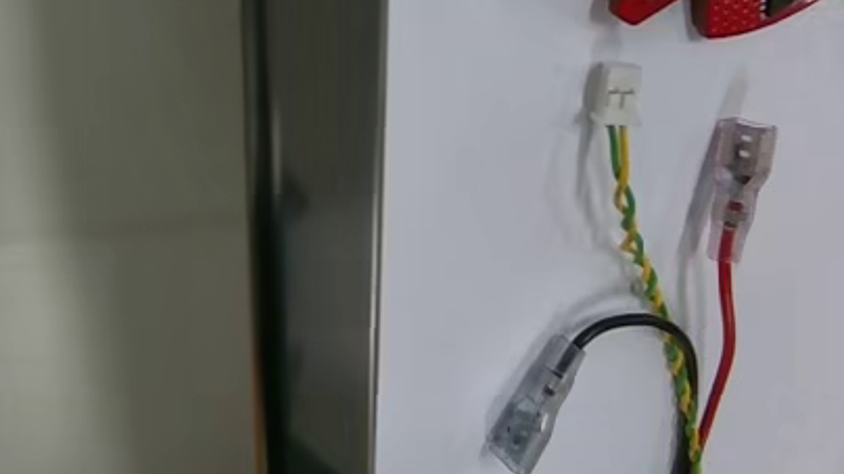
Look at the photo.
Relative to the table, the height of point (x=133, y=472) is 0.0 cm.
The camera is 10.3 cm above the table.
